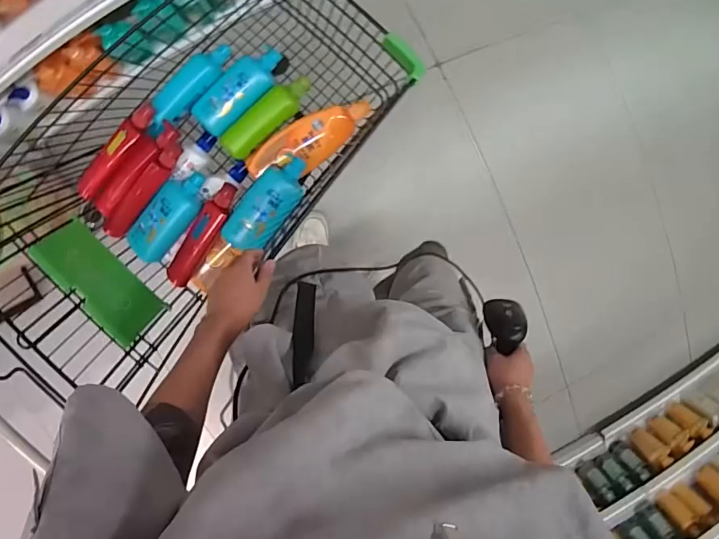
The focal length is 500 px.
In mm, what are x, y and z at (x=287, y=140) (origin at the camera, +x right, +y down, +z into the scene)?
(-138, -254, 948)

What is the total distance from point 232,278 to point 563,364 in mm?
1421

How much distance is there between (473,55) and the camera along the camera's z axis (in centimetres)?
148.5

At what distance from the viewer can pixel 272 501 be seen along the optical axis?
256 mm

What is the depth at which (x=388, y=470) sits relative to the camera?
13.39 inches

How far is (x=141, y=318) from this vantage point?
0.844 metres

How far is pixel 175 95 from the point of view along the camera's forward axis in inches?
35.17

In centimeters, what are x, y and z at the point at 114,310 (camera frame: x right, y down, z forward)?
(-43.4, 6.6, 80.9)

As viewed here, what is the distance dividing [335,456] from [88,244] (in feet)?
2.445

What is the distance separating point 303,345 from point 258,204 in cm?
44.2

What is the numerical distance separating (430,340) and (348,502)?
0.229 m

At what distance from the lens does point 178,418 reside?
0.419 meters

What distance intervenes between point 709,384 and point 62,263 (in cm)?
208.5

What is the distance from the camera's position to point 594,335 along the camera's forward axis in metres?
1.668

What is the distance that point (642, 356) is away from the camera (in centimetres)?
169.2

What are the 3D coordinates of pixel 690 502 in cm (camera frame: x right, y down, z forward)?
(109.1, 72.2, 122.0)

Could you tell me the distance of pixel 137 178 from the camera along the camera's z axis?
889 mm
